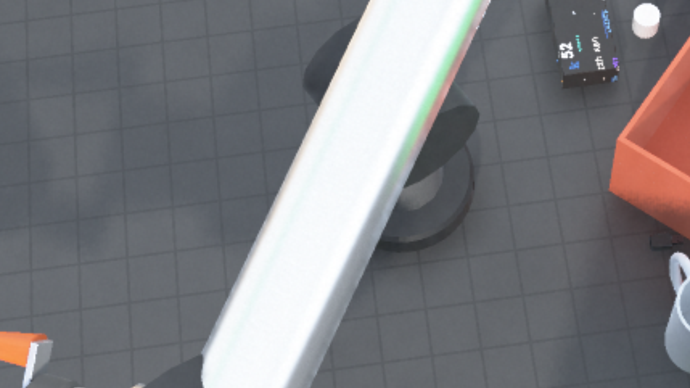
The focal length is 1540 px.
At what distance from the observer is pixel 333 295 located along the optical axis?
112.5 cm

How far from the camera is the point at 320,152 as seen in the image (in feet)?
3.71

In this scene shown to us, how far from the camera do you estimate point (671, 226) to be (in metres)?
1.50

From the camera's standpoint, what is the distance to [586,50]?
155.4cm

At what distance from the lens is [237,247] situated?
1.54m

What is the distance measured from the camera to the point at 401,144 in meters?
1.13

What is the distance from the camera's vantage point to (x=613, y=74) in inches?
61.32

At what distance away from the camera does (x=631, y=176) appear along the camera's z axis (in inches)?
57.64

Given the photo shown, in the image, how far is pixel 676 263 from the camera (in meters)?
1.42
